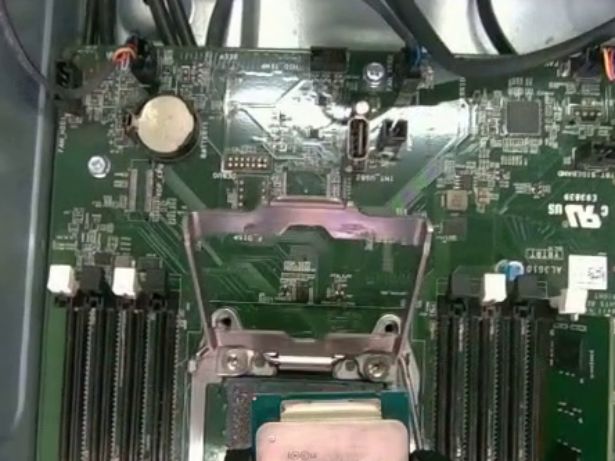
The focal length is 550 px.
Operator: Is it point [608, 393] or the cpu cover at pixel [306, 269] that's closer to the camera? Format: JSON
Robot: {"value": "point [608, 393]"}
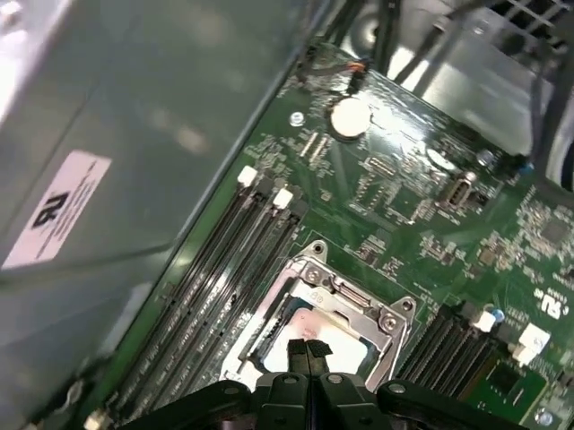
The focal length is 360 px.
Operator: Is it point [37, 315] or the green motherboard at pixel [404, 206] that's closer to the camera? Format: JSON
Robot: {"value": "point [37, 315]"}
